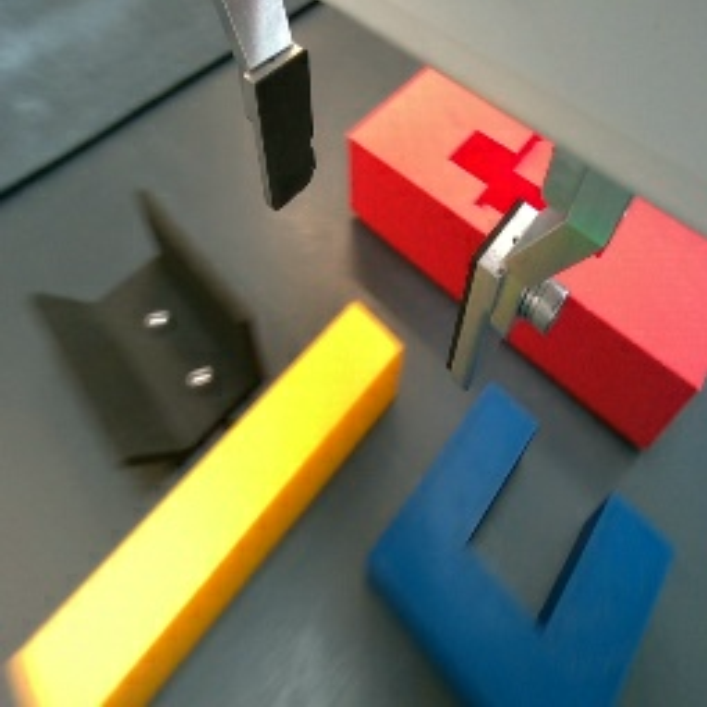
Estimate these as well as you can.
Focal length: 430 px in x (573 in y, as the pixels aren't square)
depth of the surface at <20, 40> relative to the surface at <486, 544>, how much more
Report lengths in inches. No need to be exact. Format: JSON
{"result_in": 5}
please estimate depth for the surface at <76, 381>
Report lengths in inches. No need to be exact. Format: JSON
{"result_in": 9}
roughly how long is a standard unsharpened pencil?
it's about 19 centimeters long.
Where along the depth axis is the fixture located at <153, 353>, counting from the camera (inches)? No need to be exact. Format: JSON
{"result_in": 11}
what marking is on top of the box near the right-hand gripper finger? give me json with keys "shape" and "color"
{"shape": "cross", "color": "red"}
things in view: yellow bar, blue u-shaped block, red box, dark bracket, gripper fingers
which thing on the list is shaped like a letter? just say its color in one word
blue
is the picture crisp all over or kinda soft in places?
a bit soft and blurry
